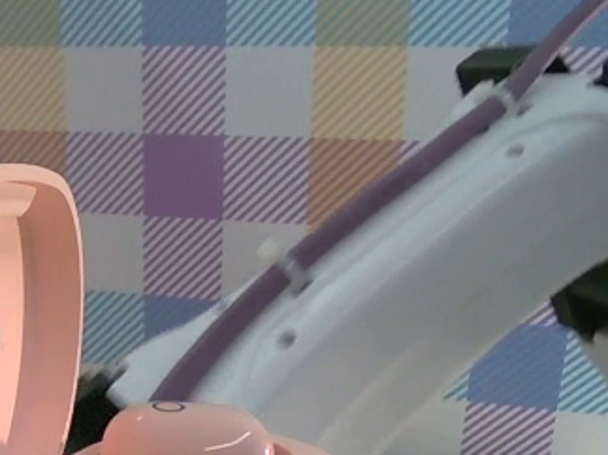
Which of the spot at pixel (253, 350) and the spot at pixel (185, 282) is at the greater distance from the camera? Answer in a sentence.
Between the spot at pixel (253, 350) and the spot at pixel (185, 282), the greater distance from the camera belongs to the spot at pixel (185, 282).
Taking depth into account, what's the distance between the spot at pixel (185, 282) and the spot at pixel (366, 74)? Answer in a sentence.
The spot at pixel (366, 74) lies at a distance from the spot at pixel (185, 282) of about 11.2 inches.
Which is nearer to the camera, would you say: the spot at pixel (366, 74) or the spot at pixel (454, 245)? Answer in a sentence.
The spot at pixel (366, 74) and the spot at pixel (454, 245) differ in depth, and the closer of them is the spot at pixel (454, 245).
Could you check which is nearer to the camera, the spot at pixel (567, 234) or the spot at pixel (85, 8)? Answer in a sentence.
Of the spot at pixel (567, 234) and the spot at pixel (85, 8), the lower depth value goes to the spot at pixel (567, 234).
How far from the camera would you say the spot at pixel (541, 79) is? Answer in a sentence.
The spot at pixel (541, 79) is at a depth of 10.3 inches.
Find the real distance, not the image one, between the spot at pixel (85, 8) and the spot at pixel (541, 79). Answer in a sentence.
distance from the spot at pixel (85, 8) to the spot at pixel (541, 79) is roughly 24.2 inches
